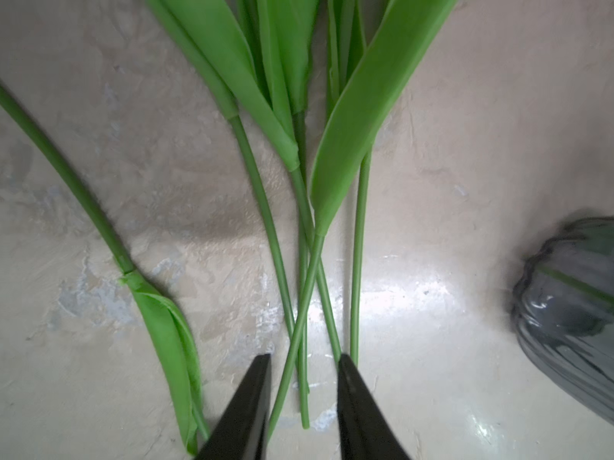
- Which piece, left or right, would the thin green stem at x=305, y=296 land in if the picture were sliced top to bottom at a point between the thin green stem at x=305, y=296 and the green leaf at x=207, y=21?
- right
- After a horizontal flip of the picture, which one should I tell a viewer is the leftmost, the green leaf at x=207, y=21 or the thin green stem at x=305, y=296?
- the thin green stem
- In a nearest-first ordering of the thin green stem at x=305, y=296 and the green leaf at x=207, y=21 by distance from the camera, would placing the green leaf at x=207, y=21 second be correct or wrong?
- wrong
